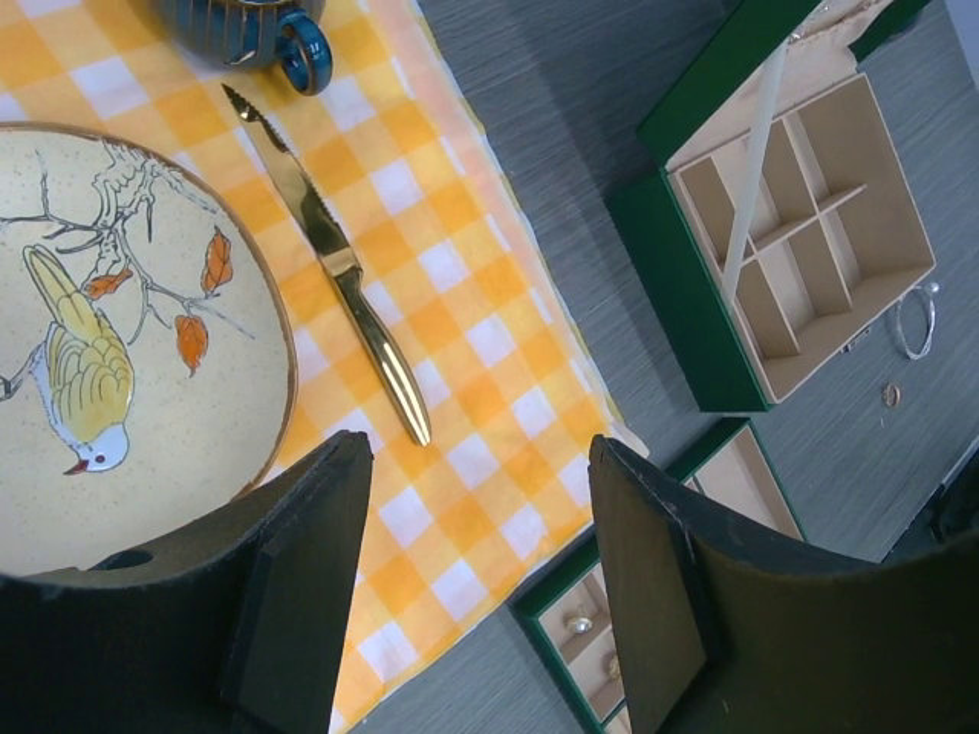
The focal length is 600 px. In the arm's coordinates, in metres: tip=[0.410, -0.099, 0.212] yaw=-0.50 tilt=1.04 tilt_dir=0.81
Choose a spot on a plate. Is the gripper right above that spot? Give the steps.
Plate: at (147, 358)
Where the gripper would land: (337, 440)
Offset right in the picture ≈ -0.090 m
Offset up in the picture ≈ 0.038 m
Picture right, in the arm's axes = (cos(yaw), sin(yaw)) = (cos(-0.50), sin(-0.50)) = (0.878, -0.479)
Picture up, in the arm's axes = (-sin(yaw), cos(yaw)) = (0.479, 0.878)
Move = offset right × picture right + offset up × picture up = -0.090 × (0.878, -0.479) + 0.038 × (0.479, 0.878) = (-0.061, 0.076) m
Target = tip + move = (0.410, -0.099) + (-0.061, 0.076) = (0.349, -0.023) m
Distance to move = √((-0.061)² + 0.076²) = 0.097 m
Lined up (within 0.02 m)? 0.097 ≥ 0.02, so no
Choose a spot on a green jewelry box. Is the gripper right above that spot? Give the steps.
Green jewelry box: at (834, 259)
Where the gripper would land: (337, 440)
Offset right in the picture ≈ 0.370 m
Offset up in the picture ≈ 0.137 m
Picture right, in the arm's axes = (cos(yaw), sin(yaw)) = (cos(-0.50), sin(-0.50)) = (0.878, -0.479)
Picture up, in the arm's axes = (-sin(yaw), cos(yaw)) = (0.479, 0.878)
Move = offset right × picture right + offset up × picture up = 0.370 × (0.878, -0.479) + 0.137 × (0.479, 0.878) = (0.390, -0.057) m
Target = tip + move = (0.410, -0.099) + (0.390, -0.057) = (0.800, -0.156) m
Distance to move = √(0.390² + (-0.057)²) = 0.394 m
Lined up (within 0.02 m)? 0.394 ≥ 0.02, so no
